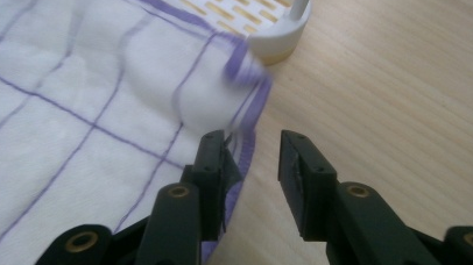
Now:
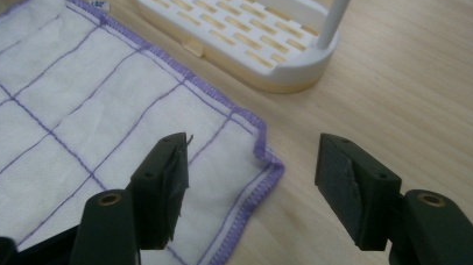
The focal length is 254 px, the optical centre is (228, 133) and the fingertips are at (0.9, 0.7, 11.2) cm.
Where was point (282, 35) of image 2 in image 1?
[255, 6]
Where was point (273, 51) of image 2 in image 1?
[245, 22]
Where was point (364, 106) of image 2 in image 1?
[333, 79]
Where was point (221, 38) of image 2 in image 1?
[193, 8]
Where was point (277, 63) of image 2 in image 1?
[250, 34]
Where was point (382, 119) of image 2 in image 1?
[350, 92]
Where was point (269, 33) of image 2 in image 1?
[242, 3]
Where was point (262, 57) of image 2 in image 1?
[235, 28]
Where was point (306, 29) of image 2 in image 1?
[279, 1]
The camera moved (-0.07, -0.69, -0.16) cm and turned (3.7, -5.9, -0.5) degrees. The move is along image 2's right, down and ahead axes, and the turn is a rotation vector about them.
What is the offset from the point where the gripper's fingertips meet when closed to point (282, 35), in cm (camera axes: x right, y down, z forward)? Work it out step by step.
Match in image 1: (255, 6)
Lens distortion: small
Corrected for the turn = (255, 6) rotated by (-3.7, 5.9, 0.5) degrees = (282, 24)
Disparity in y = 24 − 35 = -11 px
Pixels from centre = 24 − 133 = -109 px
Depth = (focal length × move down − pixels from centre × move ahead) ÷ disparity = (254 × (-0.69) − (-109) × (-0.16)) ÷ (-11) = (-175.26 − 17.44) ÷ (-11) = -192.7 ÷ (-11) = 17.5 cm
Right of the camera = (x − centre x) × depth ÷ focal length = (282 − 228) × 17.5 ÷ 254 = 3.7 cm
Down from the camera = (y − centre y) × depth ÷ focal length = (35 − 133) × 17.5 ÷ 254 = -6.8 cm
Offset = (right, down, depth) − fingertips = (3.7, -6.8, 17.5) − (0.9, 0.7, 11.2) = (2.8, -7.5, 6.3) cm
Between the fingers? no
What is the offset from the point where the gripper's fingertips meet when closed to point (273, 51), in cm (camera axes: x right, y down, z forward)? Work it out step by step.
Match in image 1: (245, 22)
Lens distortion: small
Corrected for the turn = (245, 22) rotated by (-3.7, 5.9, 0.5) degrees = (272, 40)
Disparity in y = 40 − 51 = -11 px
Pixels from centre = 40 − 133 = -93 px
Depth = (focal length × move down − pixels from centre × move ahead) ÷ disparity = (254 × (-0.69) − (-93) × (-0.16)) ÷ (-11) = (-175.26 − 14.88) ÷ (-11) = -190.14 ÷ (-11) = 17.3 cm
Right of the camera = (x − centre x) × depth ÷ focal length = (273 − 228) × 17.3 ÷ 254 = 3.1 cm
Down from the camera = (y − centre y) × depth ÷ focal length = (51 − 133) × 17.3 ÷ 254 = -5.6 cm
Offset = (right, down, depth) − fingertips = (3.1, -5.6, 17.3) − (0.9, 0.7, 11.2) = (2.2, -6.3, 6.1) cm
Between the fingers? no
